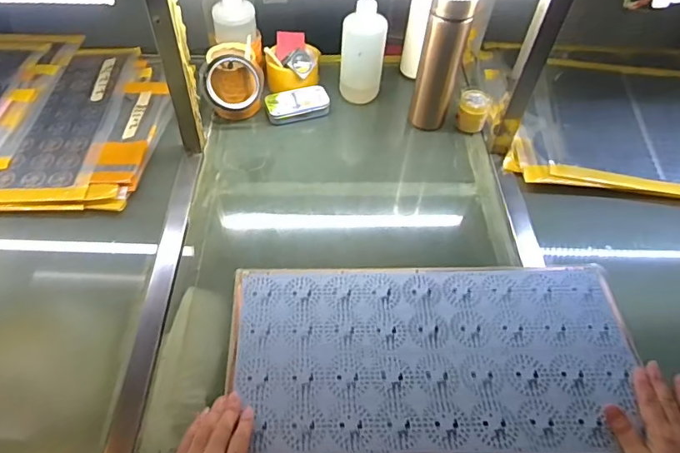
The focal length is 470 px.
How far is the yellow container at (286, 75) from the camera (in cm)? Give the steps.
Opposite edges: (265, 70), (319, 70)
Physical size ≈ 10.0 cm
Apparent size = 319 − 265 = 54 px
Distance from the camera = focal length × physical size / apparent size = 470 × 10.0 / 54 = 87.0 cm
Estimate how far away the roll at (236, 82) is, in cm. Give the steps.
Opposite edges: (203, 82), (263, 82)
Physical size ≈ 10.0 cm
Apparent size = 263 − 203 = 60 px
Distance from the camera = focal length × physical size / apparent size = 470 × 10.0 / 60 = 78.3 cm
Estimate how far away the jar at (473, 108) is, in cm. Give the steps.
Opposite edges: (472, 89), (472, 133)
Physical size ≈ 7.6 cm
Apparent size = 133 − 89 = 44 px
Distance from the camera = focal length × physical size / apparent size = 470 × 7.6 / 44 = 81.2 cm
